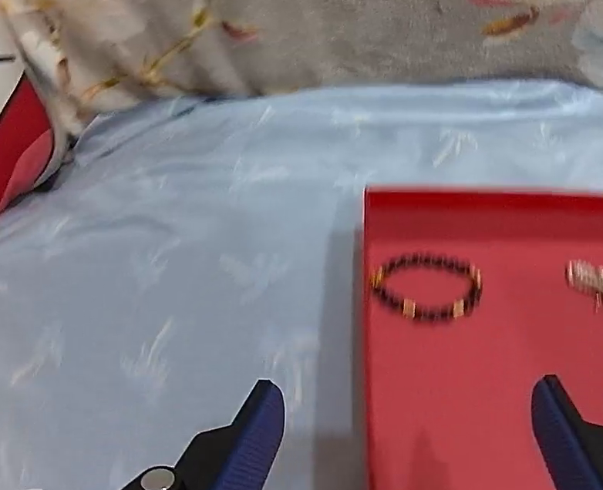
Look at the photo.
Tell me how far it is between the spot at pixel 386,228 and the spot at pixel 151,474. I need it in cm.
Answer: 26.2
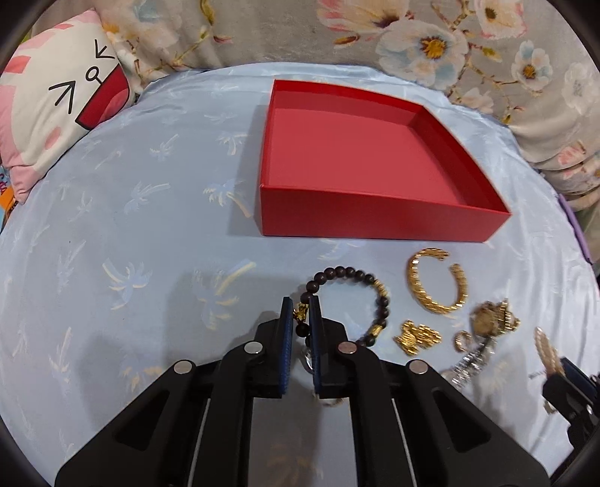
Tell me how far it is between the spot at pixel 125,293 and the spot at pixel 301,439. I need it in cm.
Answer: 15.2
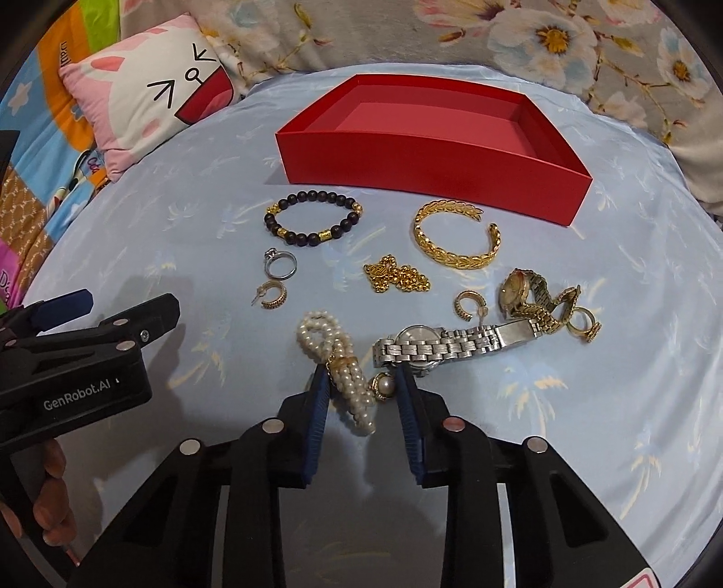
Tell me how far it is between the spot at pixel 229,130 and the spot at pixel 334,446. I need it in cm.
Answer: 44.4
